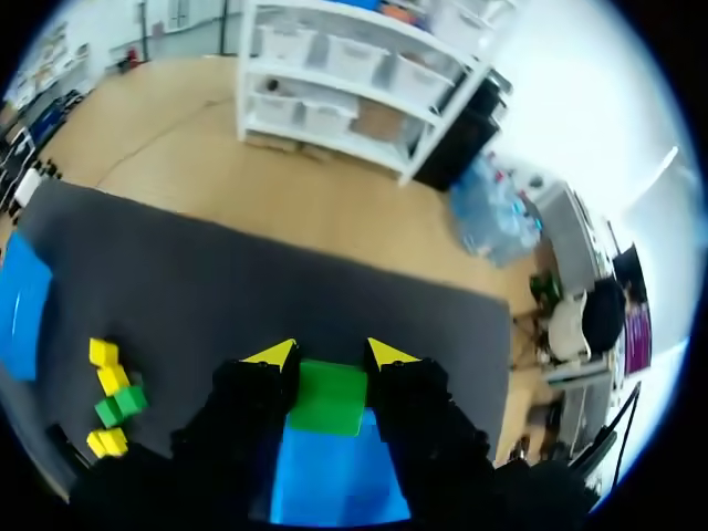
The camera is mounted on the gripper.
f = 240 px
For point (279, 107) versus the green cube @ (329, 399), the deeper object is point (279, 107).
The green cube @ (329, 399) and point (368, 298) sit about 199 mm from each other.
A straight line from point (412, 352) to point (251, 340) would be 200 mm long.
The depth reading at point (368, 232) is 1203 mm.
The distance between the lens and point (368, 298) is 295 mm.
